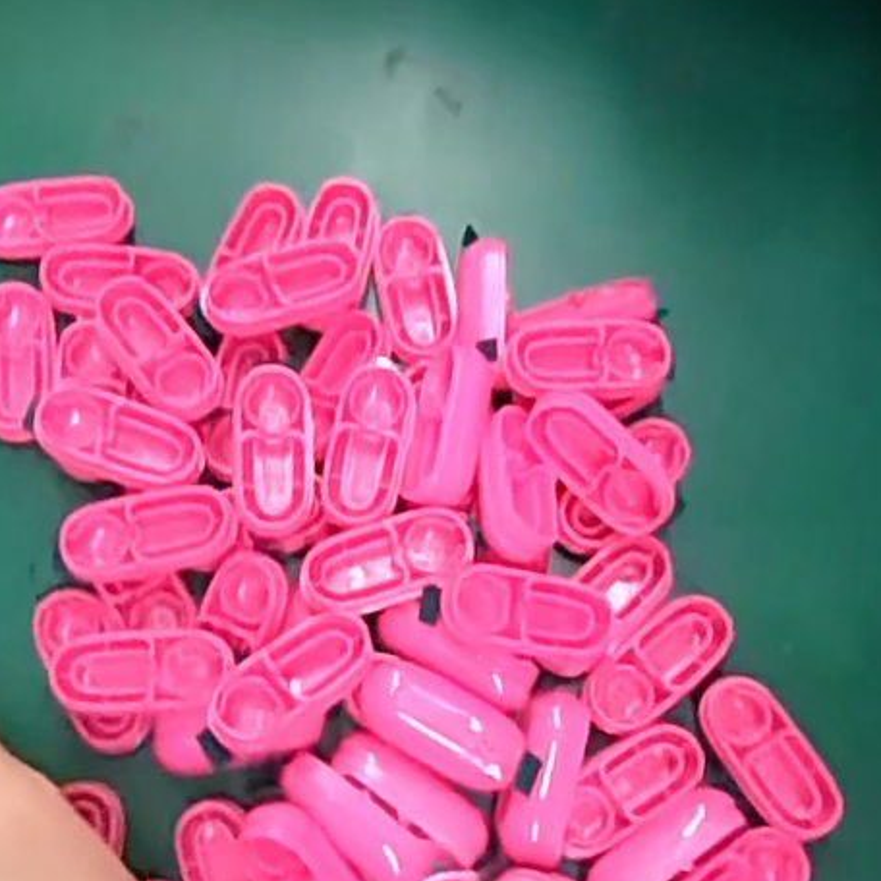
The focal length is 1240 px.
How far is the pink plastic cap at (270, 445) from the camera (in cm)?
25.3
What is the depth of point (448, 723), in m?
0.23
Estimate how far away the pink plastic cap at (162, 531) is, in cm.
24.8
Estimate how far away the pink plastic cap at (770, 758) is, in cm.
24.6
